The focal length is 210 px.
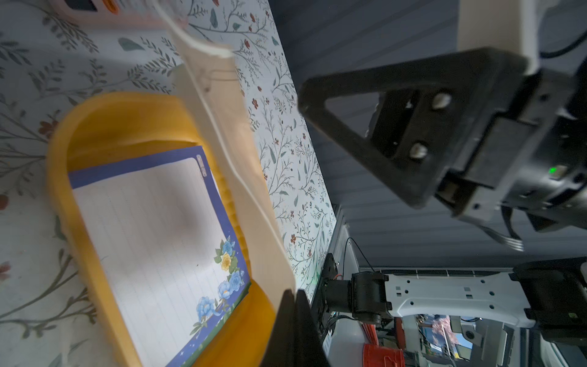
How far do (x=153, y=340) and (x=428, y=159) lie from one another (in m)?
0.22

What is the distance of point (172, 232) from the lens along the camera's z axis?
0.19 m

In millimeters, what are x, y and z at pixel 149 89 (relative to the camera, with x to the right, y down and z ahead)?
(-143, -88, 206)

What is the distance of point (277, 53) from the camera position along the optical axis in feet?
1.55

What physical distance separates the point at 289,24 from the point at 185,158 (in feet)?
1.70

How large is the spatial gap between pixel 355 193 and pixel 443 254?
0.34 meters

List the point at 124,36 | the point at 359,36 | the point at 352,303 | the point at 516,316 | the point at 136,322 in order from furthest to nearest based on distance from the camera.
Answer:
the point at 359,36, the point at 352,303, the point at 516,316, the point at 124,36, the point at 136,322

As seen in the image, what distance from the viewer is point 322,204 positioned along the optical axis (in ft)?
1.87

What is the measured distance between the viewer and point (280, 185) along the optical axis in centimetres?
39.5

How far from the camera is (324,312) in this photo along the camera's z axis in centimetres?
44.7

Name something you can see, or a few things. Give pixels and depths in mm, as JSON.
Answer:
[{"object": "blue-floral sheet", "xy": [152, 222], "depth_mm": 176}]

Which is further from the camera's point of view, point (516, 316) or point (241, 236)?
point (516, 316)

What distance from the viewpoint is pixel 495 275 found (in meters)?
0.33

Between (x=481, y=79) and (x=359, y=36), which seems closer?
(x=481, y=79)

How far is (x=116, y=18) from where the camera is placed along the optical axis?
17.5 centimetres

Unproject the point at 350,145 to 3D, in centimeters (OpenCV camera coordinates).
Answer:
(2.7, -1.7, 9.7)

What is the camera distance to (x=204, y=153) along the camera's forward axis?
8.91 inches

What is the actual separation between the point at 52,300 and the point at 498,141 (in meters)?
0.26
